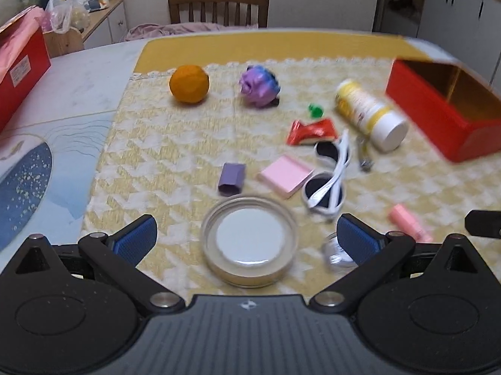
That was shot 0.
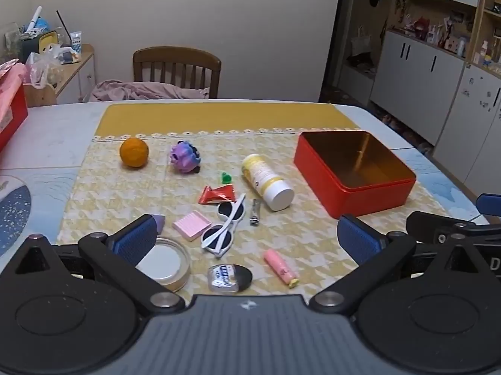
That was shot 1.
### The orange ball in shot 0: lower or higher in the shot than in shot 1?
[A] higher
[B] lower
A

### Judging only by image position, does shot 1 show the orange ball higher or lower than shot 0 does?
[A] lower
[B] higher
A

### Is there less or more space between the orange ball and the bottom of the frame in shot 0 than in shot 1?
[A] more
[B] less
A

